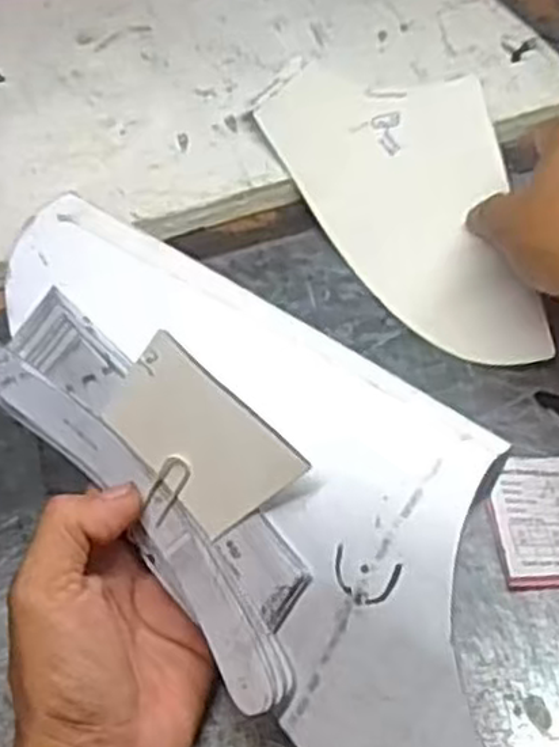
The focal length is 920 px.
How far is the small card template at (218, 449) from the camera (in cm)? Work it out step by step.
Edges: (124, 375), (266, 505)
Actual span ≈ 6.7 cm
Span in pixels = √((266 - 124)² + (505 - 375)²) = 193 px
Distance from the camera = focal length · actual span / span in pixels = 920 · 6.7 / 193 = 31.9 cm
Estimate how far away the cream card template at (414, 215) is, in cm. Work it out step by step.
Edges: (256, 101), (553, 356)
Actual span ≈ 22.9 cm
Span in pixels = √((553 - 256)² + (356 - 101)²) = 391 px
Distance from the camera = focal length · actual span / span in pixels = 920 · 22.9 / 391 = 53.9 cm
